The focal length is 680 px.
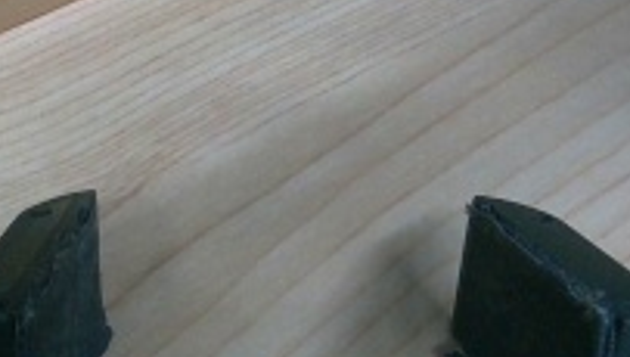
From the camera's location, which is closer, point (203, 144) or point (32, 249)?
point (32, 249)

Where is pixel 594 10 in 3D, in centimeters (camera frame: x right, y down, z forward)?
(5.6, -3.4, 14.9)

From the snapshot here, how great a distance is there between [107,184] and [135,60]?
0.03 m

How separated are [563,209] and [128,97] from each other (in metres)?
0.08

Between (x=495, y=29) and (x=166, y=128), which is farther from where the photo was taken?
(x=495, y=29)

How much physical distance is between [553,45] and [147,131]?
82mm

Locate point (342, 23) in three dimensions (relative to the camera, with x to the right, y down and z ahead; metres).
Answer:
(0.005, -0.031, 0.140)

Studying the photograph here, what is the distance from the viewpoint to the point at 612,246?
4.77 inches

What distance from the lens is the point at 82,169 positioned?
11.6 cm

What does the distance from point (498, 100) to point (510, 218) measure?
52 millimetres

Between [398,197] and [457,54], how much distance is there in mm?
35

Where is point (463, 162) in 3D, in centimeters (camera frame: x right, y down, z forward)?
(2.6, -0.3, 12.7)

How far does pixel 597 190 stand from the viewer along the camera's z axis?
12.7 centimetres

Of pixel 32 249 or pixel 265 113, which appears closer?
pixel 32 249

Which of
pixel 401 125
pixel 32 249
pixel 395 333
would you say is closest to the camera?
pixel 32 249

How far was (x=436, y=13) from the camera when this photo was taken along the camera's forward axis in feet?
0.47

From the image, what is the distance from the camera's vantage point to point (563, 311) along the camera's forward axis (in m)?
0.07

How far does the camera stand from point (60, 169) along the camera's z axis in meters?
0.12

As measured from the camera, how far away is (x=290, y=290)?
0.361ft

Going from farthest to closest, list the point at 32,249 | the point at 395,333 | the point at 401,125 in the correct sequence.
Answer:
the point at 401,125, the point at 395,333, the point at 32,249

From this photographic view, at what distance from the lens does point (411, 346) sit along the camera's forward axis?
0.11 m

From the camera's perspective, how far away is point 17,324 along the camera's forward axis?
0.06 m
